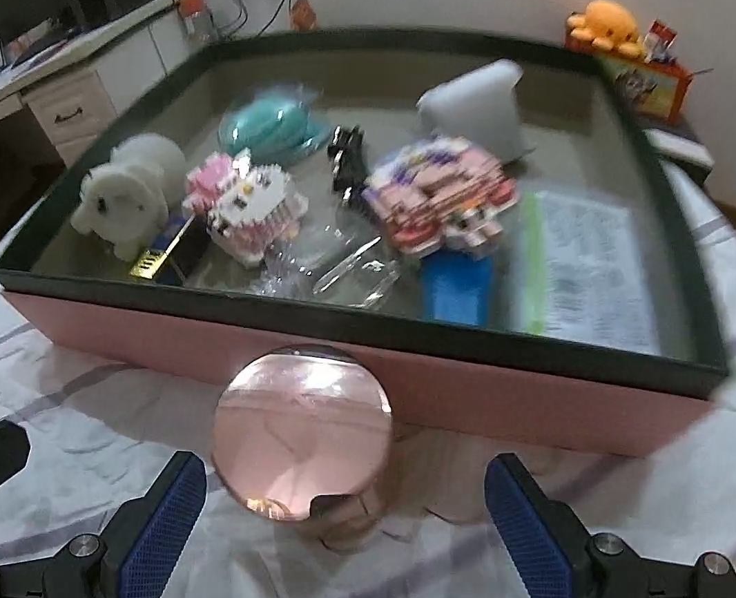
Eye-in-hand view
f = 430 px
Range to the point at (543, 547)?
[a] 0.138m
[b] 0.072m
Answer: [b]
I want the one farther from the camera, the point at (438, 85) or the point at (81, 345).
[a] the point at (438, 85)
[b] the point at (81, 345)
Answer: [a]
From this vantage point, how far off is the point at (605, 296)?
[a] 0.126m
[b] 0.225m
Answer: [a]
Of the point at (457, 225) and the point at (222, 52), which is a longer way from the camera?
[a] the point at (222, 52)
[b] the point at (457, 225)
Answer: [a]
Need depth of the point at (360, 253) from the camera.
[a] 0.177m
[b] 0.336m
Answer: [a]
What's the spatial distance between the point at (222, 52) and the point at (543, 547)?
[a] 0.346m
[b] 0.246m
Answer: [a]
